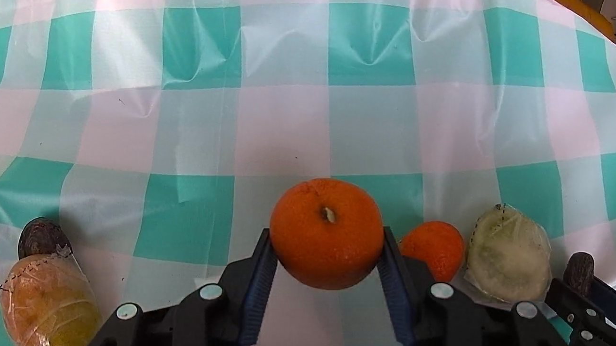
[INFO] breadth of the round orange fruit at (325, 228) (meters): 0.041
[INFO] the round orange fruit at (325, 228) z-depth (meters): 0.098
